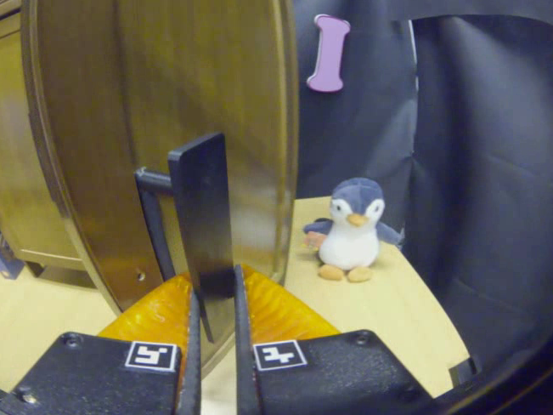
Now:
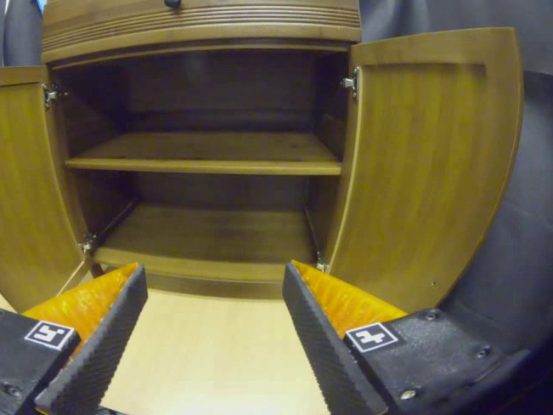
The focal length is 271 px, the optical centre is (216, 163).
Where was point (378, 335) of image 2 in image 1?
on the gripper
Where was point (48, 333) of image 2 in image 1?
on the gripper
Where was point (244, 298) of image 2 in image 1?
hidden
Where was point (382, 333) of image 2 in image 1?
on the gripper
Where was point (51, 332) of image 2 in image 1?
on the gripper
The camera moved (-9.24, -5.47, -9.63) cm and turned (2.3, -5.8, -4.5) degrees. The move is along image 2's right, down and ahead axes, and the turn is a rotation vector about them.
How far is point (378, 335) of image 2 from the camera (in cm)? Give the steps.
Match in image 1: it moves with the camera, so can't triangulate
Depth by eye ≈ 6.2 cm
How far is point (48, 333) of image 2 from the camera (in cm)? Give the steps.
Match in image 1: it moves with the camera, so can't triangulate
Depth by eye ≈ 6.4 cm
